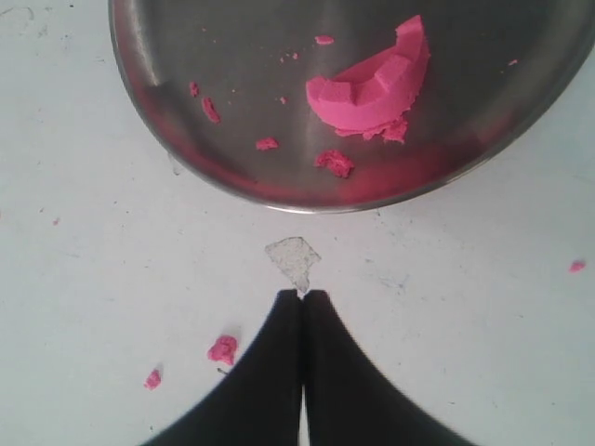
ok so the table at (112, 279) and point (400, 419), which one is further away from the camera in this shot The table at (112, 279).
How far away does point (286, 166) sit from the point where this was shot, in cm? 24.3 centimeters.
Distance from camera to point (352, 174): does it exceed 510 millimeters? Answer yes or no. No.
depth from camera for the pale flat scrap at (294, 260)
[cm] 24.2 centimeters.
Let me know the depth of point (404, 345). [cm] 22.2 centimeters.
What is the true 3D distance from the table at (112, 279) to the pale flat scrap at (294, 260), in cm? 11.3 centimeters.
